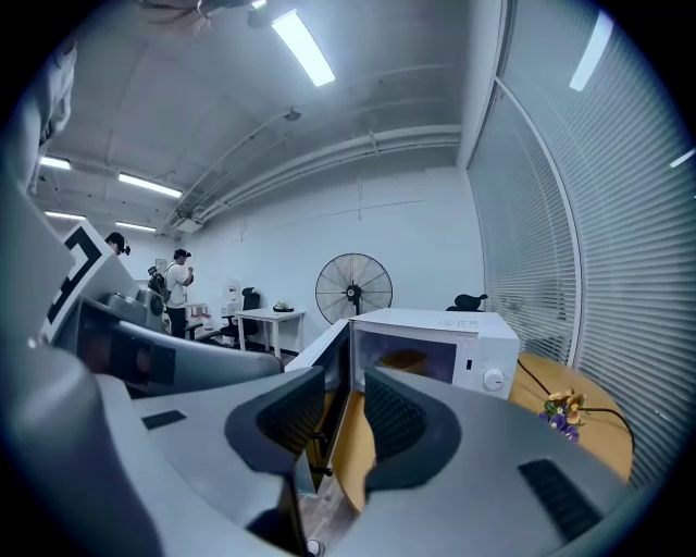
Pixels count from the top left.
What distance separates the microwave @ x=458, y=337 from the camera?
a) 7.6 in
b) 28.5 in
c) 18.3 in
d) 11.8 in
d
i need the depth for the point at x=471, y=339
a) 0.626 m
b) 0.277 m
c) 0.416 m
b
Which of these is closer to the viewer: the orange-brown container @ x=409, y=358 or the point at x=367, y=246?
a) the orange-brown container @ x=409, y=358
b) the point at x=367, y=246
a
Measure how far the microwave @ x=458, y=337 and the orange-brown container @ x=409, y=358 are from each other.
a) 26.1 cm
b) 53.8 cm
a
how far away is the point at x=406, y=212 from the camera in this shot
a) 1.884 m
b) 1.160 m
a
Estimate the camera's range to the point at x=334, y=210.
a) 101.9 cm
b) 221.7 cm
b
